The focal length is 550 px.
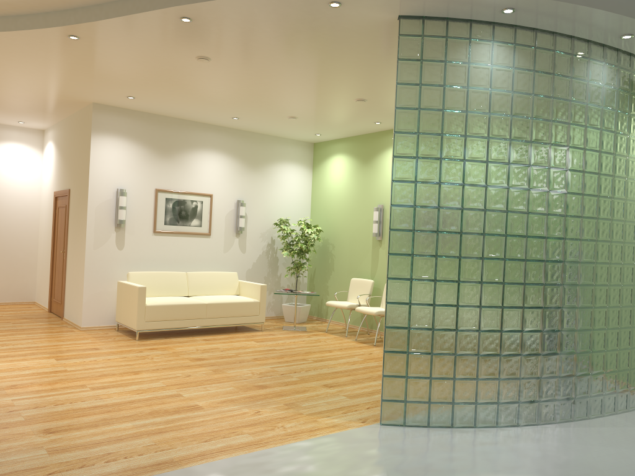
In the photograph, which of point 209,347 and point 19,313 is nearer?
point 209,347

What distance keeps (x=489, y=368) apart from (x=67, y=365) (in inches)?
172

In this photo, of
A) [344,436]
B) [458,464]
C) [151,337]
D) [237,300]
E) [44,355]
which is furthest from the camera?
[237,300]

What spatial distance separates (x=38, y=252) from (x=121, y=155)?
11.7 ft

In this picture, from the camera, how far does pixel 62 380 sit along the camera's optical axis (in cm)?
537

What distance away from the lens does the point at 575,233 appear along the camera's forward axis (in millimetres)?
4812

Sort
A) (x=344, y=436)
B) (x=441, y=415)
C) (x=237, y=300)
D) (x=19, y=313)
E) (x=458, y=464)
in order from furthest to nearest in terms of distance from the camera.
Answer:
(x=19, y=313), (x=237, y=300), (x=441, y=415), (x=344, y=436), (x=458, y=464)

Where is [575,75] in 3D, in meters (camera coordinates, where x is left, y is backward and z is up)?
(-2.24, -4.77, 1.41)

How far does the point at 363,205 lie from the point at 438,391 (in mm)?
5242

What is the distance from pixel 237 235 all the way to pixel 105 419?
5.51 metres

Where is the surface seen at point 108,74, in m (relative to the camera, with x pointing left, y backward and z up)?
(2.51, -6.60, 1.96)

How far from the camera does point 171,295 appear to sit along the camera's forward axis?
332 inches

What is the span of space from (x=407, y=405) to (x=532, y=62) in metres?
3.04

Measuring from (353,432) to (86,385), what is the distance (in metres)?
2.66

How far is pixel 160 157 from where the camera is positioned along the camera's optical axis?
8.72 m

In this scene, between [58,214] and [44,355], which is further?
[58,214]

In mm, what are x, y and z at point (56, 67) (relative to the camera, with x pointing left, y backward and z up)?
(3041, -6414, 1985)

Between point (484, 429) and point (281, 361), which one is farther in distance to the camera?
point (281, 361)

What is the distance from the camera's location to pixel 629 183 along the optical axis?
5.15 m

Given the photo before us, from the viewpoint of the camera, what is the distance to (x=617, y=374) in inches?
201

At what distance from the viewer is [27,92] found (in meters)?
7.67

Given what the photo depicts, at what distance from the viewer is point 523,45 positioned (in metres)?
4.60

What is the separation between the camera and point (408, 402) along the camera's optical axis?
448 cm
